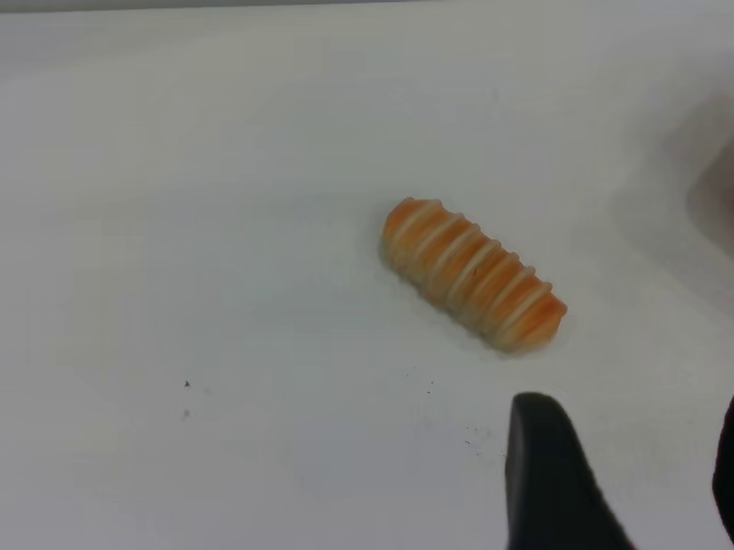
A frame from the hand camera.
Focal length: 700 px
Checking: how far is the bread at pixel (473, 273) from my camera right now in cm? Approx. 49.0 centimetres
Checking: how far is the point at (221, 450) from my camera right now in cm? Approx. 46.2 centimetres
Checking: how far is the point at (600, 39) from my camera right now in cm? Approx. 65.2 centimetres
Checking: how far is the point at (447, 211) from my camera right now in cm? Approx. 52.4 centimetres
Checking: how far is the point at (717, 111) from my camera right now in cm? Approx. 62.2 centimetres
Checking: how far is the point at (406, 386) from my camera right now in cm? Approx. 49.0 centimetres
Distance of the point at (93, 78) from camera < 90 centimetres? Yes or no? Yes
